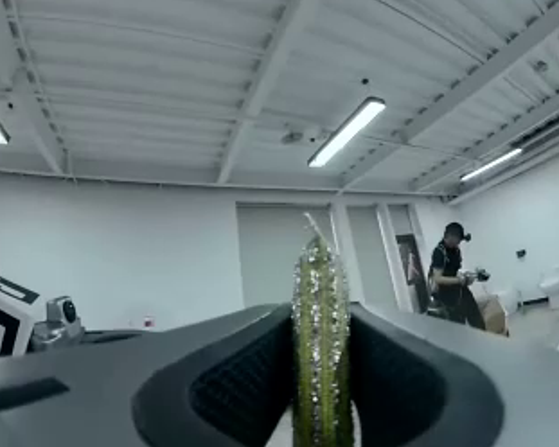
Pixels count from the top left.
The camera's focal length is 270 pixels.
proximity winner pixel 135,216 vs pixel 259,38 ... Pixel 259,38
pixel 498,194 z-depth ... 4.4 meters
pixel 486,167 depth value ... 3.7 meters
measured depth of pixel 527,140 ... 3.2 meters
distance camera to pixel 338,99 ... 2.4 meters
pixel 259,38–pixel 486,167 distance ... 4.2 meters
pixel 189,20 camera range ... 1.5 meters
